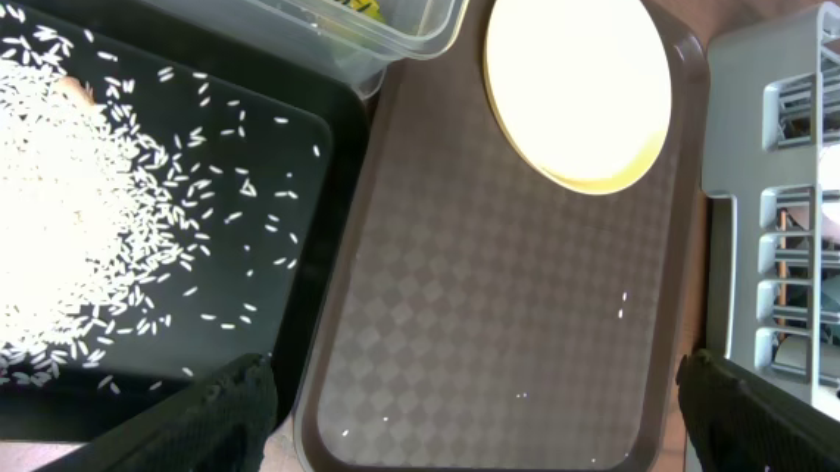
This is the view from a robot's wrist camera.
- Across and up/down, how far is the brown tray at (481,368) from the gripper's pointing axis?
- Move the gripper 0.2 inches right and 6.7 inches down.
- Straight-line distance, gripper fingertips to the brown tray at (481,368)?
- I'd put it at 9.7 inches.
